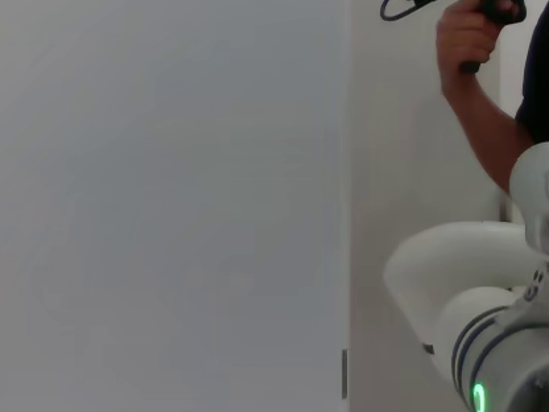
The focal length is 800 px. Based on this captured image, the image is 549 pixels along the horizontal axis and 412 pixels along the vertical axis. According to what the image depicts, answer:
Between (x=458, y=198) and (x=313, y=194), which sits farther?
(x=458, y=198)

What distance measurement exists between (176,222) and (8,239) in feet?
0.536

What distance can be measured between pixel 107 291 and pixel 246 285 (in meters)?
0.131

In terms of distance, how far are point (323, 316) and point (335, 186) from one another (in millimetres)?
117

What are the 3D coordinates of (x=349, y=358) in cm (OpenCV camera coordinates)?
(6.7, 13.9, 74.3)

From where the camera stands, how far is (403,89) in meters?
1.519

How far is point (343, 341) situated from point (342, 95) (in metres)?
0.221

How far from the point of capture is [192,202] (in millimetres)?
742

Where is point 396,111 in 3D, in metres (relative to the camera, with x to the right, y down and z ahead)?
(0.227, -0.177, 1.516)

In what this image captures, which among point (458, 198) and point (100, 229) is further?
point (458, 198)

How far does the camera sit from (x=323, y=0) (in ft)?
2.406

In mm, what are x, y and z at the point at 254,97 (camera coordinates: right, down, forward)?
(-19, -100, 737)

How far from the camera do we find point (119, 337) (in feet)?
2.450

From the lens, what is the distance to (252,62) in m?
0.738

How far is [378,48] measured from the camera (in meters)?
1.529

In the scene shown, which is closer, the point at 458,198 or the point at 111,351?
the point at 111,351

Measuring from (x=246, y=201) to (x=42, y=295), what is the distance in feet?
0.698

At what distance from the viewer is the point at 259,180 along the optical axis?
73.7 centimetres

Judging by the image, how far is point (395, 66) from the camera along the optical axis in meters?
1.523

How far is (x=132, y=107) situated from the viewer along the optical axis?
74.6 cm

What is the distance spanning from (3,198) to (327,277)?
0.316 meters
